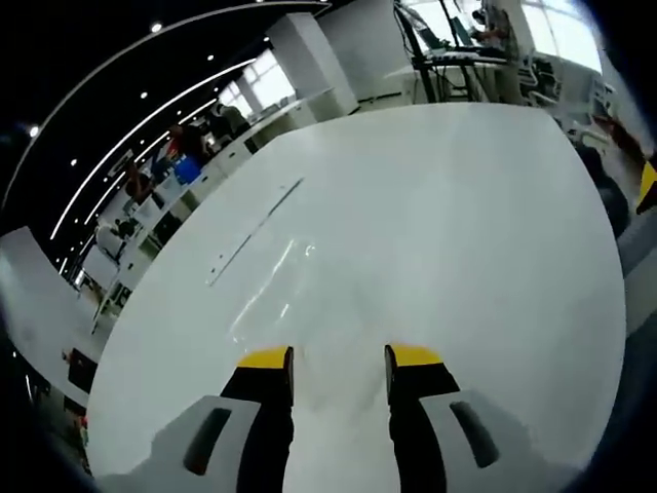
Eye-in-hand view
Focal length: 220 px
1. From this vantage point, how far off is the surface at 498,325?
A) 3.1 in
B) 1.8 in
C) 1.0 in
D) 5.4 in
D
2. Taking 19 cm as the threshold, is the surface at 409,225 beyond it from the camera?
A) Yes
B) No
A
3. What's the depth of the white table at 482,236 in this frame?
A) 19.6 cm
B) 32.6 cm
A
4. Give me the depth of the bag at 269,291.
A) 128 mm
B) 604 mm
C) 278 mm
C
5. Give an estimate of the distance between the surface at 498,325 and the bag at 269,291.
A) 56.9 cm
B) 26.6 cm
B
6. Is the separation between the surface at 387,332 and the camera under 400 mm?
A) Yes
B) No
A
